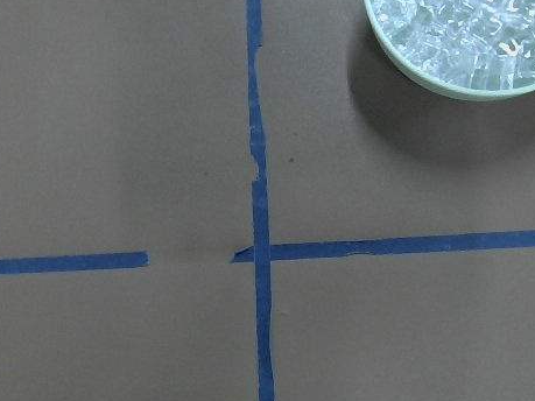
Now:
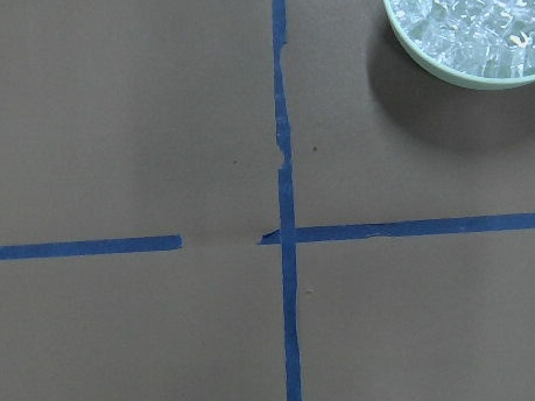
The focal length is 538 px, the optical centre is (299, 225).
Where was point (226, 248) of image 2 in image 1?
[196, 266]
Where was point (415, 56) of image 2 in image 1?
[398, 63]
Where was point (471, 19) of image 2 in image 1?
[458, 24]
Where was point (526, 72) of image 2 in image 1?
[516, 83]
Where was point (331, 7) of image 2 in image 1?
[310, 8]
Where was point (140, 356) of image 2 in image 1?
[103, 381]
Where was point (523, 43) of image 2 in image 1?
[514, 52]
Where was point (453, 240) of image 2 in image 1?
[438, 259]
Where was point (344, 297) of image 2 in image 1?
[321, 320]
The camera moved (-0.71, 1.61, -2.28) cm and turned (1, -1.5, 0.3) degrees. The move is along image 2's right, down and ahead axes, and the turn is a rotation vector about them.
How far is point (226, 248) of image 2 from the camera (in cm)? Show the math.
Same point in image 1: (196, 266)
Lens distortion: small
With the camera's turn undone = (196, 266) rotated by (-1, 1.5, -0.3) degrees = (211, 276)
Shift in y = 276 - 248 = 28 px
Pixels from centre = 276 - 225 = 51 px
Depth = (focal length * move down - pixels from centre * move ahead) / shift = (538 * 1.61 - 51 * (-2.28)) / 28 = (866.18 - (-116.28)) / 28 = 982.46 / 28 = 35.1 cm
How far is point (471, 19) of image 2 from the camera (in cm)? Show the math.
Same point in image 1: (458, 24)
Lens distortion: small
With the camera's turn undone = (458, 24) rotated by (-1, 1.5, -0.3) degrees = (471, 32)
Shift in y = 32 - 19 = 13 px
Pixels from centre = 32 - 225 = -193 px
Depth = (focal length * move down - pixels from centre * move ahead) / shift = (538 * 1.61 - (-193) * (-2.28)) / 13 = (866.18 - 440.04) / 13 = 426.14 / 13 = 32.8 cm
